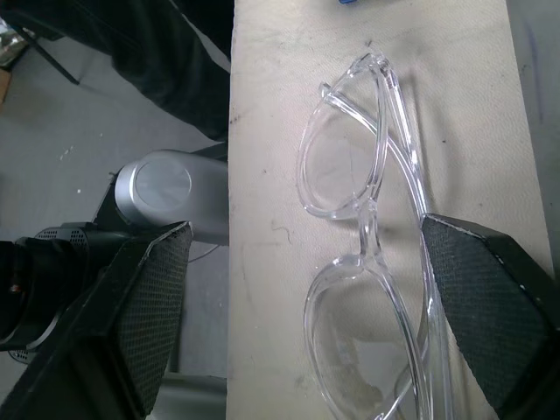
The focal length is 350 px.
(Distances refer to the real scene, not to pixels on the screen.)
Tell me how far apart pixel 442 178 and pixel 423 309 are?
0.041 metres

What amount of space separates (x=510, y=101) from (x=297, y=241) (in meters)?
0.081

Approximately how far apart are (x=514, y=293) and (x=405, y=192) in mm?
53

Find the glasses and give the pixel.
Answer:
(376,263)

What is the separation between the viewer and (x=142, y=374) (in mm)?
66

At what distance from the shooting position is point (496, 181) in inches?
3.92

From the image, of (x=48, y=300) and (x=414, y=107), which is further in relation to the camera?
(x=48, y=300)

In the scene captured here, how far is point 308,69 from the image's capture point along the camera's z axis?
148 millimetres

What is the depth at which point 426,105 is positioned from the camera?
115mm

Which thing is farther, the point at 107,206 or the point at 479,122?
the point at 107,206

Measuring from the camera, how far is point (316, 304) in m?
0.119

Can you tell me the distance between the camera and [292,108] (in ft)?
0.476

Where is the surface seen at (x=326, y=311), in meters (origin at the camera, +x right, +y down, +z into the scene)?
(0.018, 0.035, 0.117)

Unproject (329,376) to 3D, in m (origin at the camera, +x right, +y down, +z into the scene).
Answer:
(0.018, 0.054, 0.111)

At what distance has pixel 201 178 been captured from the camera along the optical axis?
36.8 cm

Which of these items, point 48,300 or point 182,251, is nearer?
point 182,251

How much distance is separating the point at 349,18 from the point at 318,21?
1.5 centimetres

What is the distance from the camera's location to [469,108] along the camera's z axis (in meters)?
0.108
